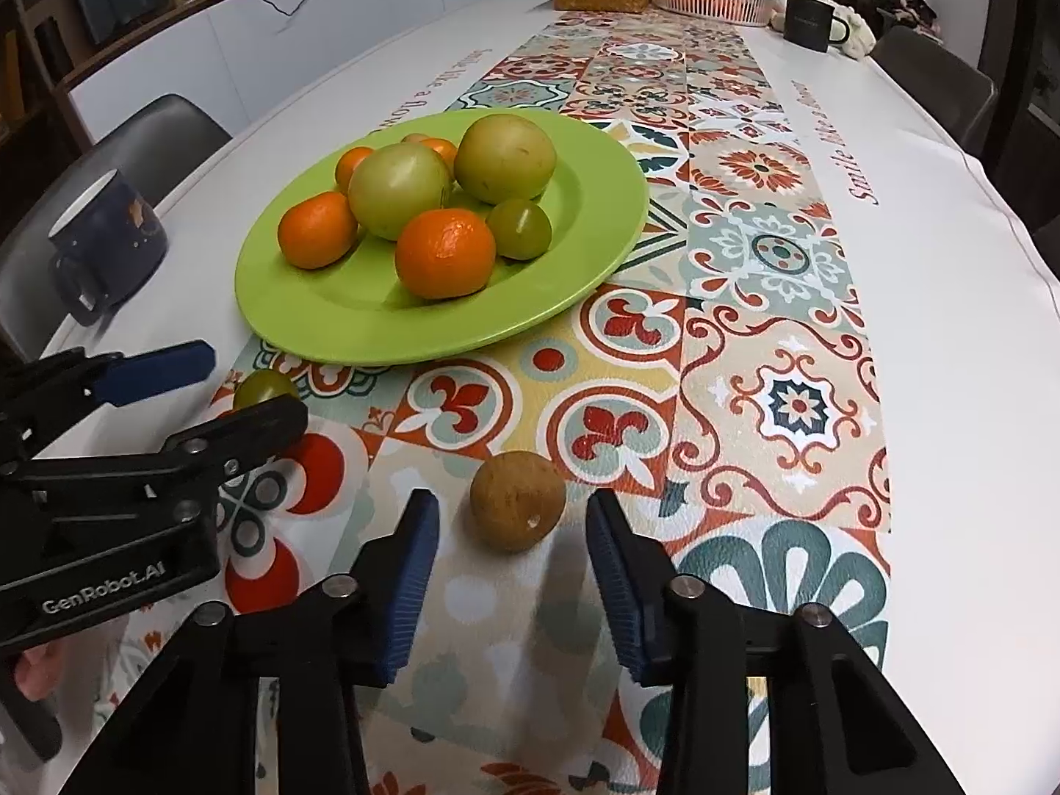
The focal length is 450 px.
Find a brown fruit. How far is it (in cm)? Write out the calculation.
Position in the image: (519, 491)
Edge pixels: (517, 451), (517, 551)
Span in the image = 551 - 451 = 100 px
Actual span ≈ 2.8 cm
Distance from the camera = focal length · actual span / span in the image = 450 · 2.8 / 100 = 12.6 cm
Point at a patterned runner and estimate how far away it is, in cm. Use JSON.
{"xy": [711, 385], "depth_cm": 15.7}
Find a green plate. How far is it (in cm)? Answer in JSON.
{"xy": [348, 312], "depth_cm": 18.5}
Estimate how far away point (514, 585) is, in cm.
12.7
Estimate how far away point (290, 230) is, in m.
0.192
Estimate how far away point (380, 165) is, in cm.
18.5
